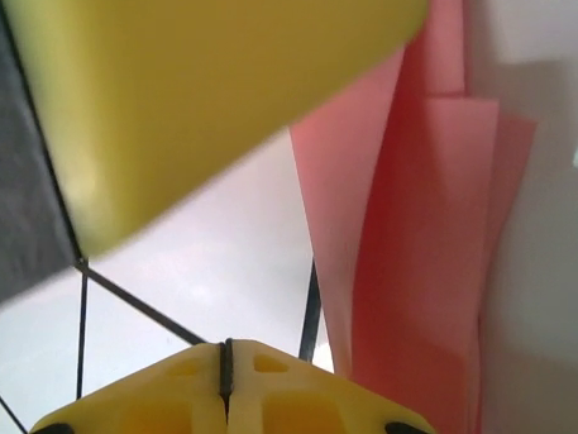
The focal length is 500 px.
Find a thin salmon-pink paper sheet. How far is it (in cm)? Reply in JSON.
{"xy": [411, 165], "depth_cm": 9.3}
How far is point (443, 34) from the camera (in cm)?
8.7
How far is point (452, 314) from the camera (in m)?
0.09
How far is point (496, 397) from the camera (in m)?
0.09
